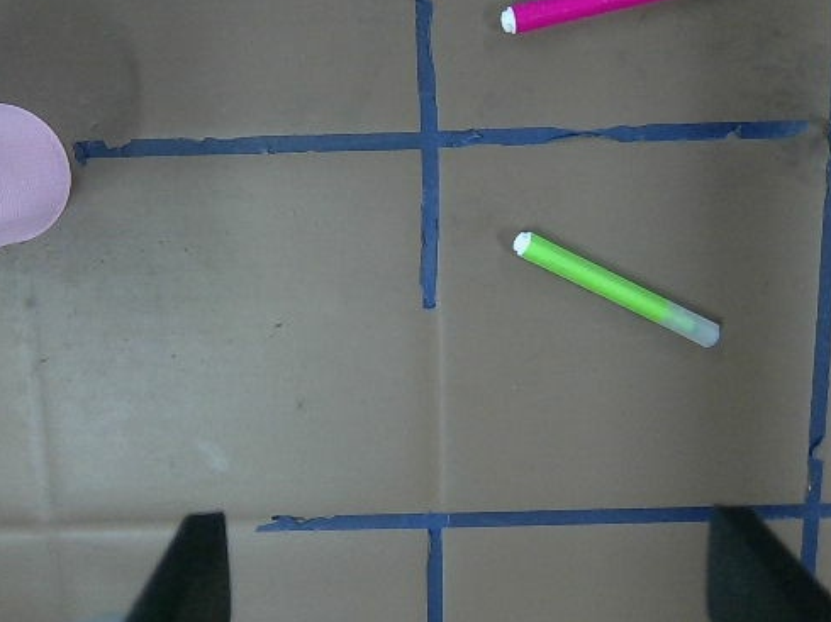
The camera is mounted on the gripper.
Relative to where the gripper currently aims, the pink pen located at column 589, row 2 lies 9 cm right and 17 cm up.
